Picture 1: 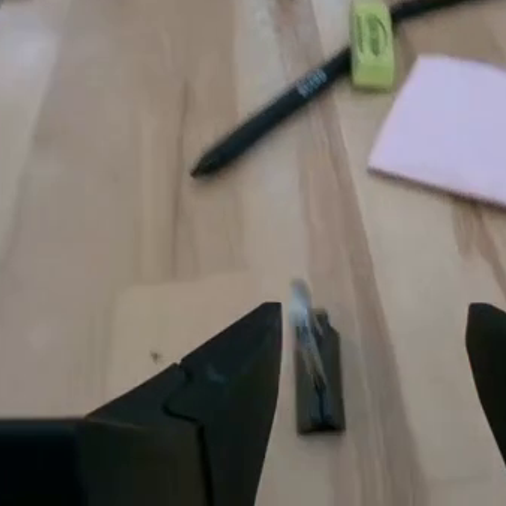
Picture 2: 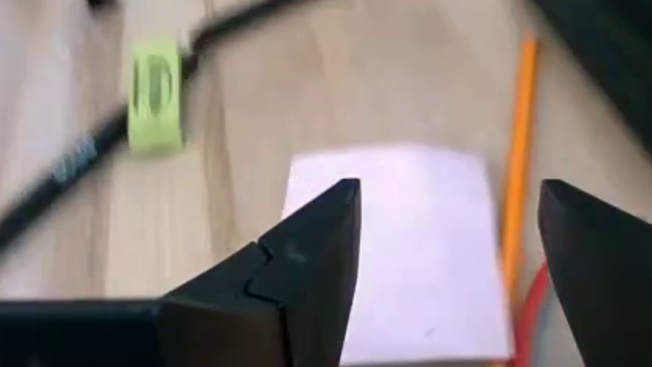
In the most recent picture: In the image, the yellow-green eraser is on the left.
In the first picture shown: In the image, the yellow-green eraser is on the right.
